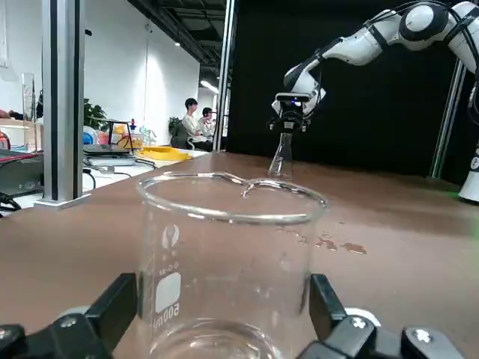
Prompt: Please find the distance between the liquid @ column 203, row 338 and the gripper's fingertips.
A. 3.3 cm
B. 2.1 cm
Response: A.

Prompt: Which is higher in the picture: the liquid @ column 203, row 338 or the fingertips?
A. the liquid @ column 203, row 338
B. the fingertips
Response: B.

